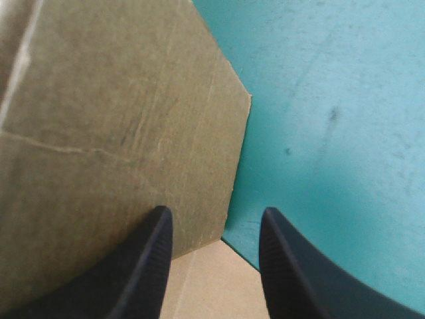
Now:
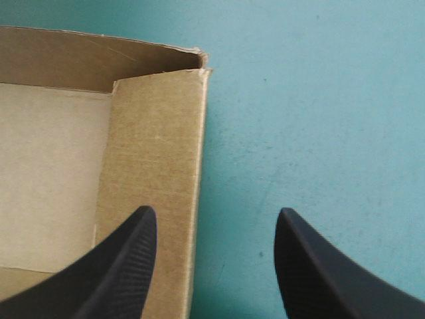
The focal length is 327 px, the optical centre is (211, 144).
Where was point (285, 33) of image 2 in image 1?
out of view
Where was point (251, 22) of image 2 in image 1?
out of view
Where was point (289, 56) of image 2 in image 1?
out of view
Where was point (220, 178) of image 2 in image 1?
[241, 51]
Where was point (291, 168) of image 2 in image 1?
[346, 36]
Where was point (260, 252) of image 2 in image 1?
[287, 148]
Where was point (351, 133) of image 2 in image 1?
out of view
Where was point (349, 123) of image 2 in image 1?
out of view
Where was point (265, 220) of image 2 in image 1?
[297, 108]
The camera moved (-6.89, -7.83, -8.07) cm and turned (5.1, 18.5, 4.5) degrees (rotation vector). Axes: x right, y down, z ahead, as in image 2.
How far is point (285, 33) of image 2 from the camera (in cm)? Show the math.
Same point in image 1: out of view, so can't triangulate
Depth by eye ≈ 34.1 cm
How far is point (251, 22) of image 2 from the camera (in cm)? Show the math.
Same point in image 1: out of view, so can't triangulate
Depth by eye ≈ 34.2 cm
